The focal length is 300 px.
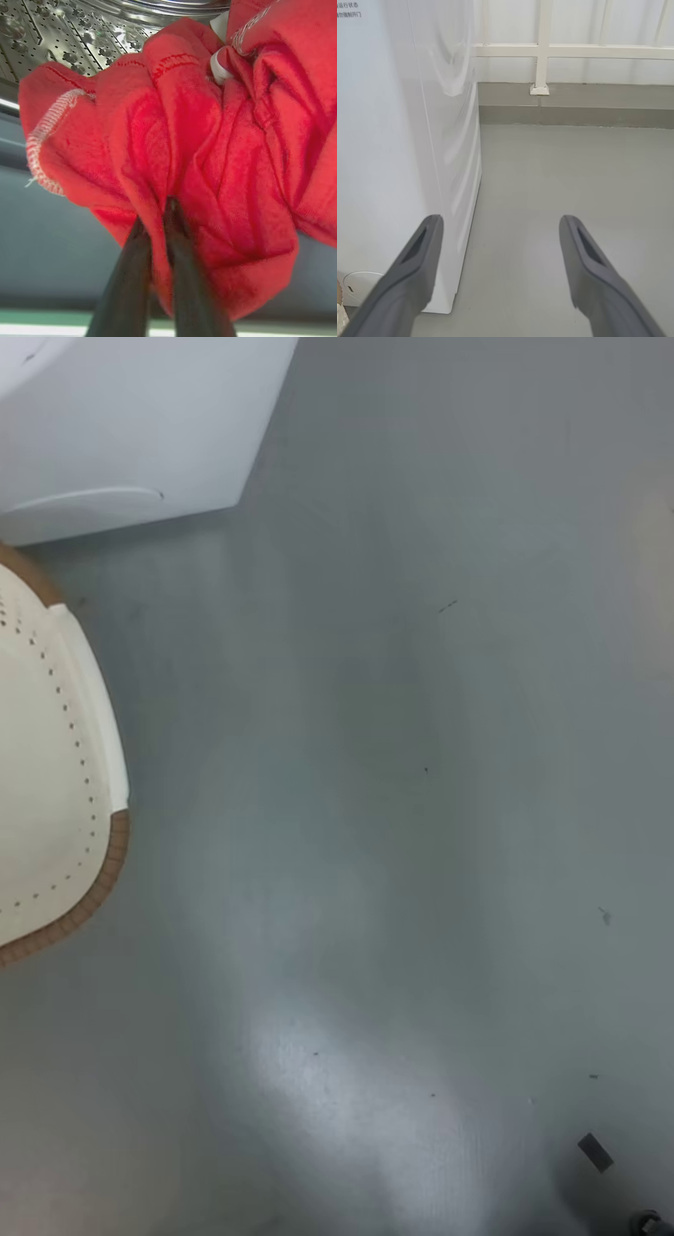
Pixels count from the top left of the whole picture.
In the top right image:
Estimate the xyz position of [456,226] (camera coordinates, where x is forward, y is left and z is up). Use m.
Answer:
(0.492, 0.086, -0.099)

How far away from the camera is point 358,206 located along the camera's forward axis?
0.334 meters

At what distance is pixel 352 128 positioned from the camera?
279mm

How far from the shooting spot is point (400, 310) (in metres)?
0.064

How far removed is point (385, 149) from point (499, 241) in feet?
1.326

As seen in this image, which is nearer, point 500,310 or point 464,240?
point 500,310

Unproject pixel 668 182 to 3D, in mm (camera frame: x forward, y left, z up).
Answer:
(827, -445, -39)

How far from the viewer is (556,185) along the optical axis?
2.676 ft

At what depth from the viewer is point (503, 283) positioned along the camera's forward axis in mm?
548

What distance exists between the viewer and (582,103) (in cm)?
110.6

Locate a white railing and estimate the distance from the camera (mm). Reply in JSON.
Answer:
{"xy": [647, 54], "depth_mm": 1096}

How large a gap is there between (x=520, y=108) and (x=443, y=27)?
717 mm

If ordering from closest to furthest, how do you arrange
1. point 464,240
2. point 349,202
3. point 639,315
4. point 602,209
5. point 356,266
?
point 639,315, point 349,202, point 356,266, point 464,240, point 602,209

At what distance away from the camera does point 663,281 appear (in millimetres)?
560

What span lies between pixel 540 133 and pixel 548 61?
336 millimetres

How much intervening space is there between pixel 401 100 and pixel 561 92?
99.4cm

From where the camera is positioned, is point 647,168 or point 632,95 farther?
point 632,95

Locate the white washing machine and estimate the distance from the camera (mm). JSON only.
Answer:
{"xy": [379, 117], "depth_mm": 271}

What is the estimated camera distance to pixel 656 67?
1.223m
